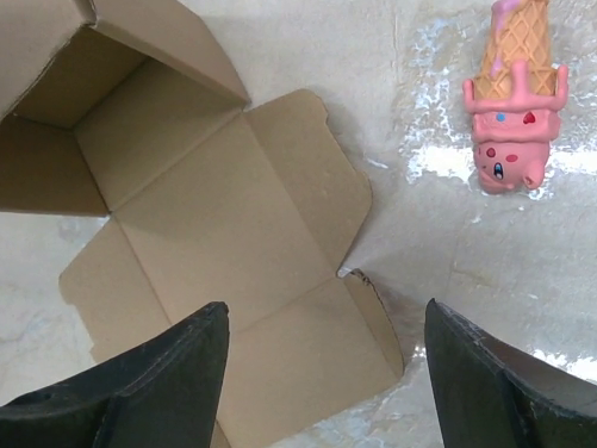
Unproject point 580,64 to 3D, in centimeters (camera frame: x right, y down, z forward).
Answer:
(12.0, -6.8, 19.5)

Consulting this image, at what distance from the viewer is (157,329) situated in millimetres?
275

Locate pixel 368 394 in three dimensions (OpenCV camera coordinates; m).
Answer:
(0.035, 0.086, 0.229)

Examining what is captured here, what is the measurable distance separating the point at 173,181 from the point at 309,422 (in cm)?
15.1

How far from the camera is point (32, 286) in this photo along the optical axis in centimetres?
31.1

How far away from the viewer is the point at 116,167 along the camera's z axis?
0.28m

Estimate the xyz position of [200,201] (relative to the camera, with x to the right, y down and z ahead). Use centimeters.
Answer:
(-5.3, -1.2, 26.4)

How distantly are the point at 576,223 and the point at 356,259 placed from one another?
0.327 ft

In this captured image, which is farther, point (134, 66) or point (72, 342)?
point (72, 342)

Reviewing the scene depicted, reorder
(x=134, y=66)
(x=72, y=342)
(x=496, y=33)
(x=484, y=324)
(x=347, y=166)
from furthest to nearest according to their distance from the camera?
1. (x=72, y=342)
2. (x=134, y=66)
3. (x=347, y=166)
4. (x=484, y=324)
5. (x=496, y=33)

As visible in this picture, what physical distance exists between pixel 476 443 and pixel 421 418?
0.452 ft

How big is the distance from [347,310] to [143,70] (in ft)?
0.58

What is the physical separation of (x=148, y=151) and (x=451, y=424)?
224mm

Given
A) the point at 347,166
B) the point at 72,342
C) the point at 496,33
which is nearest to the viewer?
the point at 496,33

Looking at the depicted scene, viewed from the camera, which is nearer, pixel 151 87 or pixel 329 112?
pixel 329 112

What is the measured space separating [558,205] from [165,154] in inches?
8.05

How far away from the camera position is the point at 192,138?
265 mm

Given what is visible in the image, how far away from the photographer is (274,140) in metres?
0.25

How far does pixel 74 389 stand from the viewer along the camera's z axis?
81 mm

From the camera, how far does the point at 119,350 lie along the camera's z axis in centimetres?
28.6

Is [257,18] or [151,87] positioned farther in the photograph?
[151,87]

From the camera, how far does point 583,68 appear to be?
0.19 m

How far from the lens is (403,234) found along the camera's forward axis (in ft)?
0.73
